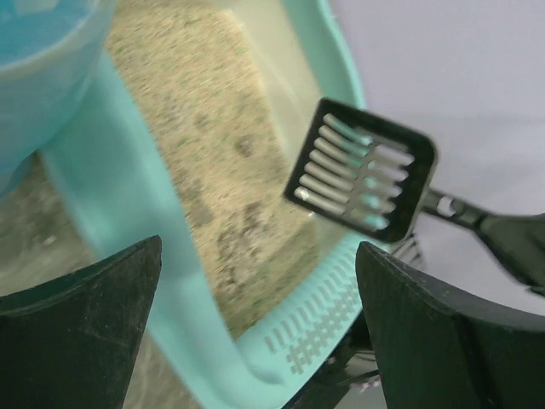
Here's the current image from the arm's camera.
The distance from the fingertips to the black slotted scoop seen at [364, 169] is 168 millimeters.
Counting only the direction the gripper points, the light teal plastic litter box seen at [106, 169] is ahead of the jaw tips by 73 millimeters.
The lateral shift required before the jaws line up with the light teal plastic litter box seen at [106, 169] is 102 millimeters to the left.
